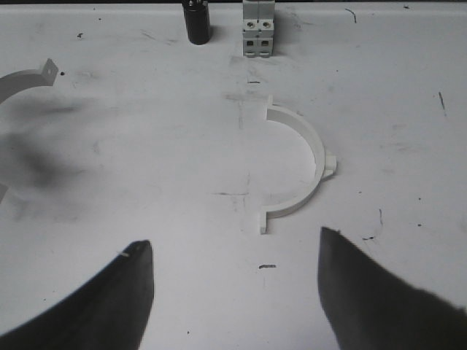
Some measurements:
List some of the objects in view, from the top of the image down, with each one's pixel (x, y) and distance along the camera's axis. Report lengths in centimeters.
1. black cylinder: [195, 12]; 41.8 cm
2. gray terminal block: [258, 15]; 40.8 cm
3. gray curved plastic part: [12, 84]; 34.8 cm
4. white semicircular plastic part: [325, 162]; 36.0 cm

